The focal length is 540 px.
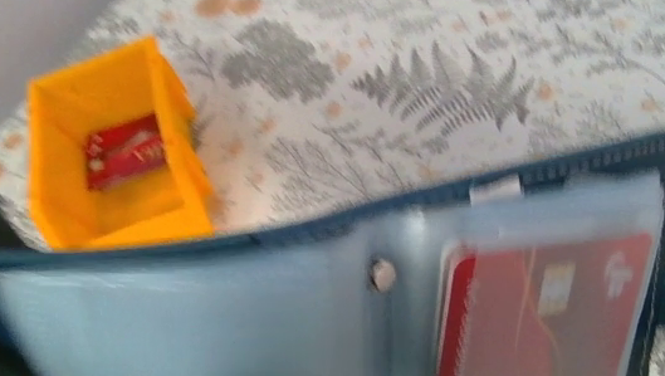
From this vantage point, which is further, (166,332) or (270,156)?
(270,156)

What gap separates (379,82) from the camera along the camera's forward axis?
496 mm

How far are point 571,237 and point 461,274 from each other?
0.021m

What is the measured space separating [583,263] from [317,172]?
36.4 cm

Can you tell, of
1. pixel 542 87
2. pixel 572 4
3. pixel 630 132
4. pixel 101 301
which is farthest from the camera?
pixel 572 4

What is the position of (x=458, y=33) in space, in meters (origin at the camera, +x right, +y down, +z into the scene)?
(0.115, -0.141, 0.508)

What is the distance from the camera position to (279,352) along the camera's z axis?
9.4 centimetres

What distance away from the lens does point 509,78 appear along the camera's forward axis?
47.0cm

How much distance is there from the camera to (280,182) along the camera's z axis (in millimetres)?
461

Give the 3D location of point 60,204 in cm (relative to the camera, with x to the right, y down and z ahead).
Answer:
(-21.5, 1.3, 42.5)

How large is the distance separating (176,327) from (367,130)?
392 millimetres

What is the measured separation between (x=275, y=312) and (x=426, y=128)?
0.386 meters

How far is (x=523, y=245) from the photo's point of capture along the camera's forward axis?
0.097 m

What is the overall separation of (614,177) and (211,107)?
460mm

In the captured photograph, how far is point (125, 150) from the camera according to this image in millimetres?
486

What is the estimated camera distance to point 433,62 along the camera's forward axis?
19.54 inches

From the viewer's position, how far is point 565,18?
0.493 meters

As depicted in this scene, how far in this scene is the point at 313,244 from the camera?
90mm

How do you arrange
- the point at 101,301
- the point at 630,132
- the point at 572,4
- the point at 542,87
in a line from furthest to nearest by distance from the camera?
the point at 572,4
the point at 542,87
the point at 630,132
the point at 101,301

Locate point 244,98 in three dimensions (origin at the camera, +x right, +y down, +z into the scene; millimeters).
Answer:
(-83, -83, 518)

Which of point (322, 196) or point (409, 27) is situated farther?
point (409, 27)

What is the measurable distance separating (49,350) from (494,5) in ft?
1.671

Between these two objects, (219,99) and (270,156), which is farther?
(219,99)
